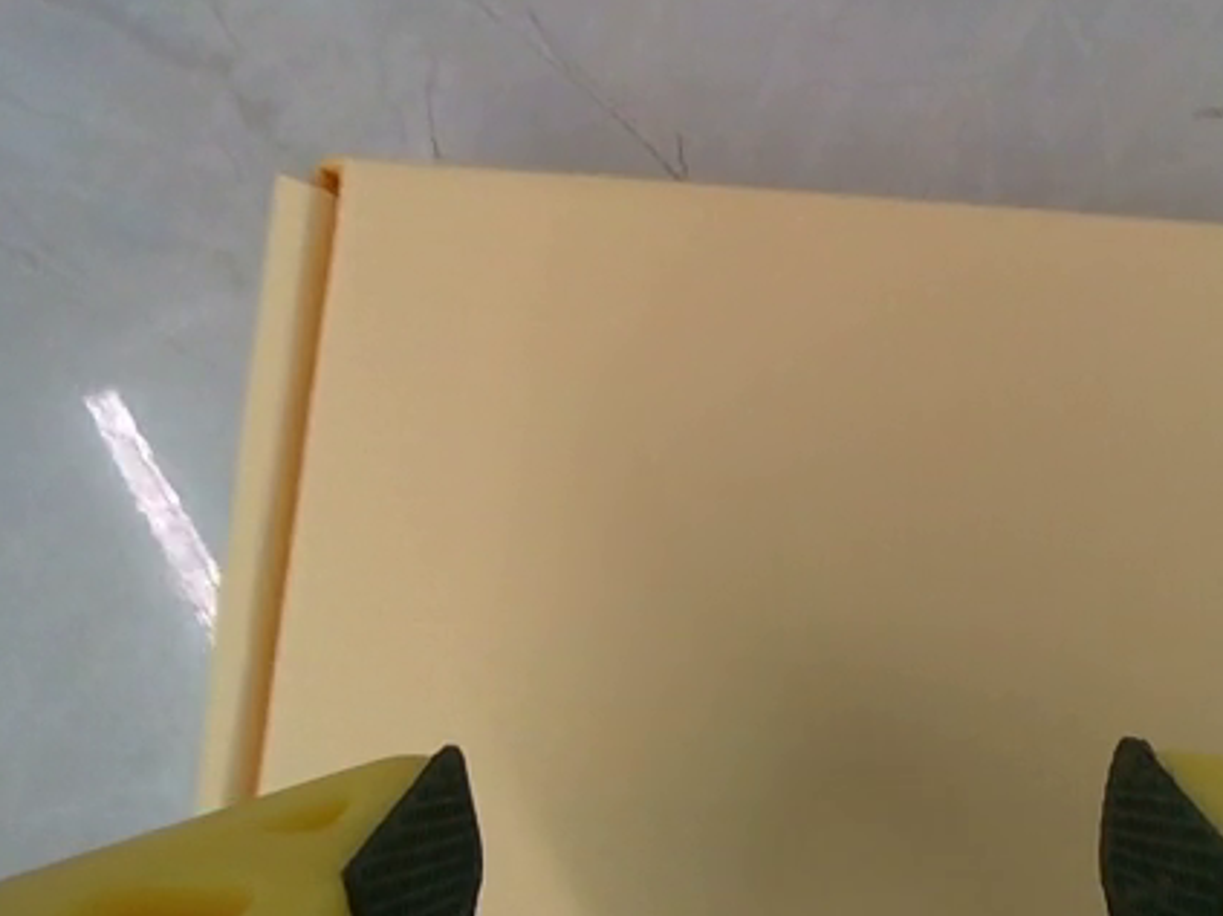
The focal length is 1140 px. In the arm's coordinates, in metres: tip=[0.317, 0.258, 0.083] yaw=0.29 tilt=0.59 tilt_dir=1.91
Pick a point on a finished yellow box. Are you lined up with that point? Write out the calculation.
Finished yellow box: pixel (787, 530)
Where the gripper would land: (797, 746)
Error right in the image ≈ 0.000 m
Error up in the image ≈ 0.024 m
Image right, in the arm's axes = (cos(yaw), sin(yaw)) = (cos(0.29), sin(0.29)) = (0.958, 0.286)
Image up, in the arm's axes = (-sin(yaw), cos(yaw)) = (-0.286, 0.958)
Move = error right * image right + error up * image up = 0.000 * (0.958, 0.286) + 0.024 * (-0.286, 0.958) = (-0.007, 0.023) m
New position = tip + move = (0.317, 0.258) + (-0.007, 0.023) = (0.310, 0.281) m
Length of the move = sqrt((-0.007)^2 + 0.023^2) = 0.024 m
Lined up (within 0.02 m)? 0.024 >= 0.02, so no
